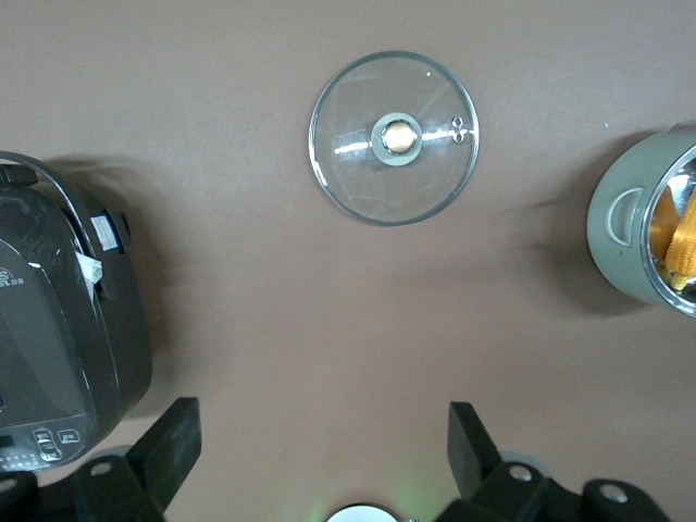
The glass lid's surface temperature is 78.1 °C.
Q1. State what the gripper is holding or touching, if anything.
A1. Nothing

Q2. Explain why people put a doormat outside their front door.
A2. It lets people wipe dirt and moisture off their shoes before coming inside.

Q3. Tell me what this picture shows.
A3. A robot's open black gripper faces a beige surface with a dark kitchen appliance on the left, a round glass lid near the top, and a pale green pot containing corn on the right.

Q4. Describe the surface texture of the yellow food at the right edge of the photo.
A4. It is covered in rows of small, bumpy kernels.

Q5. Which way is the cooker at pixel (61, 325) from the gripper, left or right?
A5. left

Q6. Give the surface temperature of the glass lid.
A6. 78.1 °C

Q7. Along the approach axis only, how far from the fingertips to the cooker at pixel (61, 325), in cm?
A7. ~28.7cm

